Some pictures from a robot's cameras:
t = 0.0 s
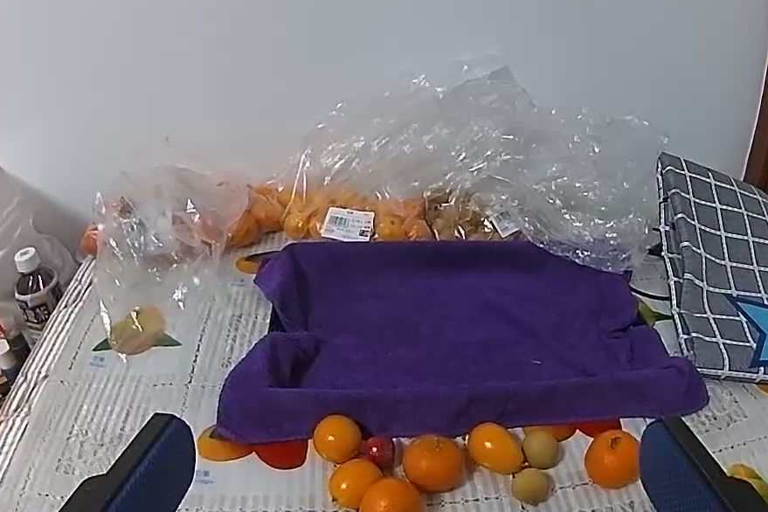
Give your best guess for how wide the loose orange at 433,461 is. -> 44 mm
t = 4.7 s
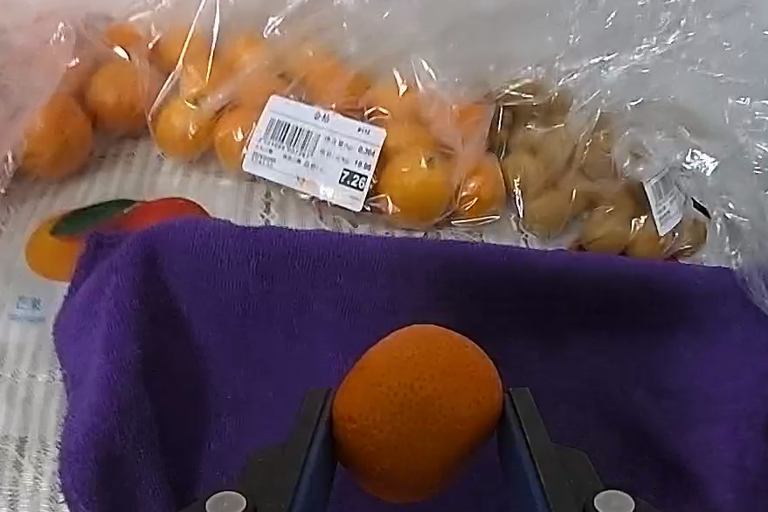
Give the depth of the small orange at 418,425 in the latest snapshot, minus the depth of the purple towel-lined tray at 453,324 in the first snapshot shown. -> -390 mm
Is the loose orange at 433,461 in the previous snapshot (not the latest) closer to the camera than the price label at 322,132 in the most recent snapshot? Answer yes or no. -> No
